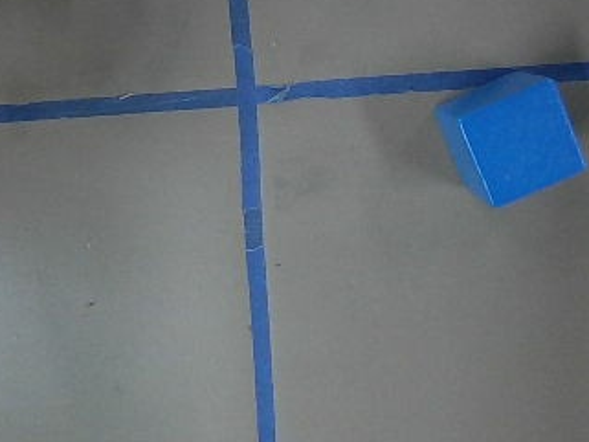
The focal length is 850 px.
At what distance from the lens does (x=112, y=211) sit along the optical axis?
0.456 m

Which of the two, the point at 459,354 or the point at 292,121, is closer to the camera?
the point at 292,121

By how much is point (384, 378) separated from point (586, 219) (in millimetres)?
140

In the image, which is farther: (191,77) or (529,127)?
(191,77)

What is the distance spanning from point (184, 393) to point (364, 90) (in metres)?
0.196

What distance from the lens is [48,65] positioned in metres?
0.435

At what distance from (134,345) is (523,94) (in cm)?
24.4

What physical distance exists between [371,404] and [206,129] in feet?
0.597

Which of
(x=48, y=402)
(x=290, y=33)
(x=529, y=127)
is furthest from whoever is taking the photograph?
(x=48, y=402)

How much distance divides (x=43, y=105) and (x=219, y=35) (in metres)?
0.100

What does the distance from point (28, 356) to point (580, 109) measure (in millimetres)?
329

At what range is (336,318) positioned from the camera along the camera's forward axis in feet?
1.574

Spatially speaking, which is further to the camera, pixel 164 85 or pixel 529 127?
pixel 164 85

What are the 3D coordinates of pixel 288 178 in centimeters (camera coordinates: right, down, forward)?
(-0.3, -2.3, 45.9)

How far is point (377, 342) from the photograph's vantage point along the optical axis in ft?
1.590

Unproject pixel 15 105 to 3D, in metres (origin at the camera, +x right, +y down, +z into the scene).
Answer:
(-0.147, -0.061, 0.438)

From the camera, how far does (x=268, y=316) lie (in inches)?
18.76

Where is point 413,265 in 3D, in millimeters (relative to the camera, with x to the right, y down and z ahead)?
(65, 24, 476)

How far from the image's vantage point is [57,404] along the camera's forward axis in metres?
0.479

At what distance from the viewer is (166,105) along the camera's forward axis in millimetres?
444

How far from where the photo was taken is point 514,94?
409mm

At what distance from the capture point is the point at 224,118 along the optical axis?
44.8 cm

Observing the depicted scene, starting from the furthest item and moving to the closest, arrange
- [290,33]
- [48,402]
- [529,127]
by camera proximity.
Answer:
[48,402]
[290,33]
[529,127]
